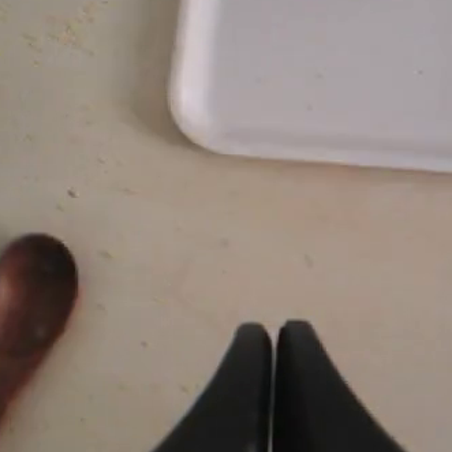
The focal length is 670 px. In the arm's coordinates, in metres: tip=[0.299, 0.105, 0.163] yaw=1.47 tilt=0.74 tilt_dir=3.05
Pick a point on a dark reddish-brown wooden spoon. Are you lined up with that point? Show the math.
Dark reddish-brown wooden spoon: at (32, 288)
Spot straight below the gripper: (270, 427)
Offset right in the image ≈ -0.104 m
Offset up in the image ≈ 0.055 m
Image right, in the arm's axes = (cos(yaw), sin(yaw)) = (cos(1.47), sin(1.47)) = (0.101, 0.995)
Image up, in the arm's axes = (-sin(yaw), cos(yaw)) = (-0.995, 0.101)
Move = offset right * image right + offset up * image up = -0.104 * (0.101, 0.995) + 0.055 * (-0.995, 0.101) = (-0.065, -0.098) m
Target = tip + move = (0.299, 0.105) + (-0.065, -0.098) = (0.234, 0.007) m
Distance to move = sqrt((-0.065)^2 + (-0.098)^2) = 0.118 m
Lined up (within 0.02 m)? 0.118 >= 0.02, so no
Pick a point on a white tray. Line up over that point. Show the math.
White tray: at (384, 29)
Spot straight below the gripper: (270, 427)
Offset right in the image ≈ 0.057 m
Offset up in the image ≈ 0.202 m
Image right, in the arm's axes = (cos(yaw), sin(yaw)) = (cos(1.47), sin(1.47)) = (0.101, 0.995)
Image up, in the arm's axes = (-sin(yaw), cos(yaw)) = (-0.995, 0.101)
Move = offset right * image right + offset up * image up = 0.057 * (0.101, 0.995) + 0.202 * (-0.995, 0.101) = (-0.195, 0.077) m
Target = tip + move = (0.299, 0.105) + (-0.195, 0.077) = (0.104, 0.182) m
Distance to move = sqrt((-0.195)^2 + 0.077^2) = 0.210 m
Lined up before the move (within 0.02 m)? 0.210 >= 0.02, so no
